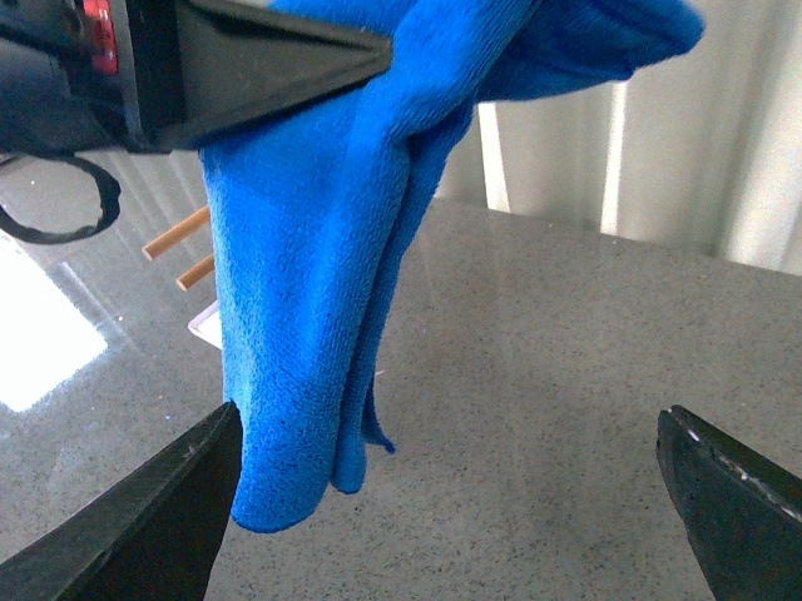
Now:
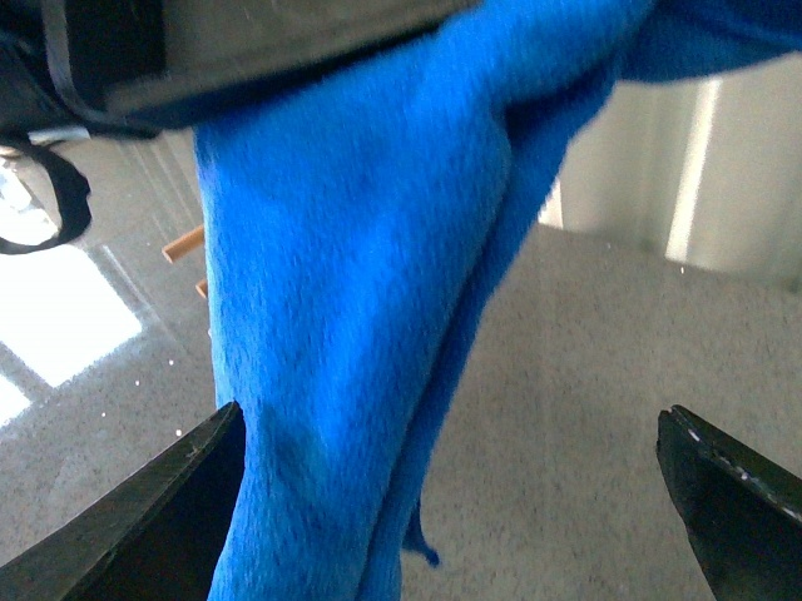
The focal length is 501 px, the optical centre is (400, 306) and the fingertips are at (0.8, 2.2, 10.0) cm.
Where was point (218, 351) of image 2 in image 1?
[228, 299]
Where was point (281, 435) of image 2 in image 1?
[280, 343]
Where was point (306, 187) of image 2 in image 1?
[286, 186]
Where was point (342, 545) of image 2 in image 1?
[324, 406]
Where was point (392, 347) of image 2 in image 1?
[346, 281]
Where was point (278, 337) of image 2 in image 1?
[274, 282]
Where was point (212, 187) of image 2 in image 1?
[219, 186]
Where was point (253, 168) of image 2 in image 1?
[249, 174]
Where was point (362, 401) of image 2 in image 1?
[331, 314]
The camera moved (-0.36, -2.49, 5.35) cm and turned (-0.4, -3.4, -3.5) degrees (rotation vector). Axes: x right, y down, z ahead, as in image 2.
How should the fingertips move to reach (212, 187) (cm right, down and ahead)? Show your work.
In image 1: (219, 186)
Lens distortion: small
With the camera's turn undone = (219, 186) rotated by (0.4, 3.4, 3.5) degrees = (259, 175)
Disparity in x = 259 − 212 = 47 px
Pixels from centre = 259 − 400 = -141 px
Depth = (focal length × move right − pixels from centre × move ahead) ÷ disparity = (501 × (-0.36) − (-141) × 5.35) ÷ 47 = (-180.36 − (-754.35)) ÷ 47 = 573.99 ÷ 47 = 12.2 cm
Right of the camera = (x − centre x) × depth ÷ focal length = (212 − 400) × 12.2 ÷ 501 = -4.6 cm
Down from the camera = (y − centre y) × depth ÷ focal length = (187 − 306) × 12.2 ÷ 501 = -2.9 cm
Offset = (right, down, depth) − fingertips = (-4.6, -2.9, 12.2) − (0.8, 2.2, 10.0) = (-5.4, -5.1, 2.2) cm
Between the fingers? no
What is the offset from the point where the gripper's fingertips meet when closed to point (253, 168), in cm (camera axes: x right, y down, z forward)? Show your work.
In image 1: (249, 174)
Lens distortion: small
With the camera's turn undone = (249, 174) rotated by (0.4, 3.4, 3.5) degrees = (289, 164)
Disparity in x = 289 − 253 = 36 px
Pixels from centre = 289 − 400 = -111 px
Depth = (focal length × move right − pixels from centre × move ahead) ÷ disparity = (501 × (-0.36) − (-111) × 5.35) ÷ 36 = (-180.36 − (-593.85)) ÷ 36 = 413.49 ÷ 36 = 11.5 cm
Right of the camera = (x − centre x) × depth ÷ focal length = (253 − 400) × 11.5 ÷ 501 = -3.4 cm
Down from the camera = (y − centre y) × depth ÷ focal length = (168 − 306) × 11.5 ÷ 501 = -3.2 cm
Offset = (right, down, depth) − fingertips = (-3.4, -3.2, 11.5) − (0.8, 2.2, 10.0) = (-4.2, -5.4, 1.5) cm
Between the fingers? no
